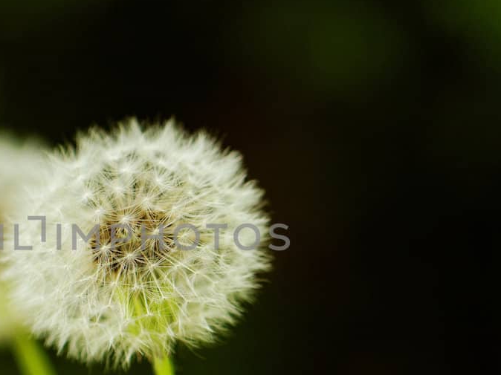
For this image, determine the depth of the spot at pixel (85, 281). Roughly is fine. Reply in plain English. The camera is 7 in from the spot at pixel (85, 281).
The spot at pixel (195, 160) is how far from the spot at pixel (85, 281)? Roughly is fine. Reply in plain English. approx 1 in
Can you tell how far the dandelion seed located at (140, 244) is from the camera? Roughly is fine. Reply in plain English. It's 7 in away.
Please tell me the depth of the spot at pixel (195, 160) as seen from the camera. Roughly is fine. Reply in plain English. I'd say 7 in.
